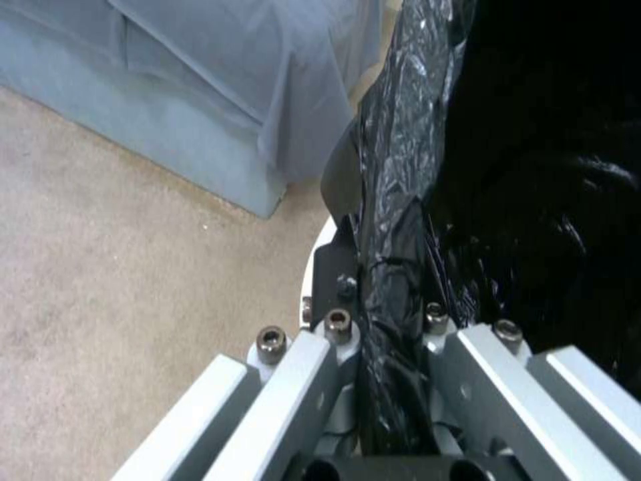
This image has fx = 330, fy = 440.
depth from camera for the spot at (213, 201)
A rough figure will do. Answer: 60 cm
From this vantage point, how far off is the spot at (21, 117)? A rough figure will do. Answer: 63 cm
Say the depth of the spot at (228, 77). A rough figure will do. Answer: 41 cm
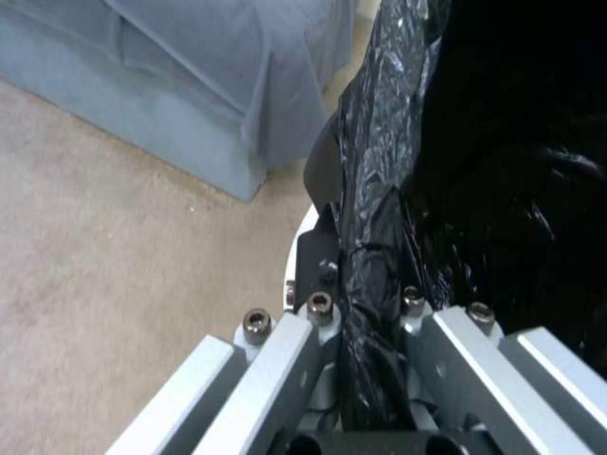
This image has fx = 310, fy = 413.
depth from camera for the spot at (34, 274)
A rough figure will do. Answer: 49 cm
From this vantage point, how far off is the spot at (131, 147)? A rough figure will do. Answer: 64 cm
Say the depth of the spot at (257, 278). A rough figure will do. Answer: 54 cm
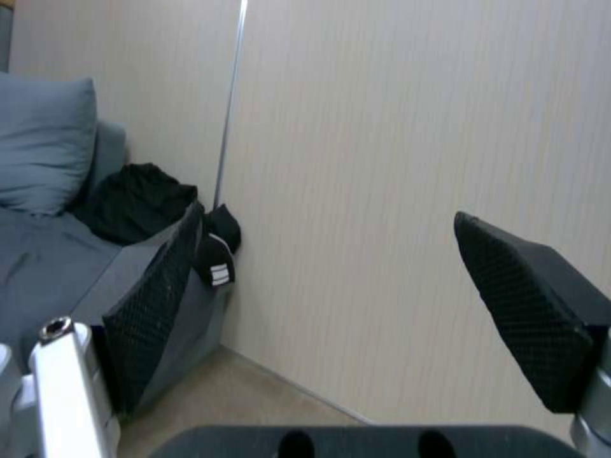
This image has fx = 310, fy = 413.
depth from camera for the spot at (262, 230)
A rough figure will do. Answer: 110 cm
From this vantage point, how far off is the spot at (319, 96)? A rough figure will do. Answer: 102 cm
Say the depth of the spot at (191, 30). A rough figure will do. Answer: 118 cm
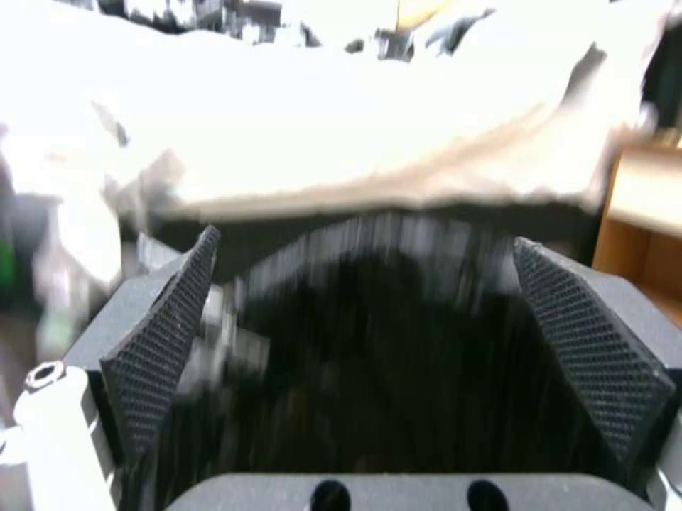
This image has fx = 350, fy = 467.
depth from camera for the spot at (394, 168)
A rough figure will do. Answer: 73 cm
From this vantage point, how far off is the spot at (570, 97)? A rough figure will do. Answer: 102 cm
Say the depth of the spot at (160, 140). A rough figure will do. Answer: 57 cm
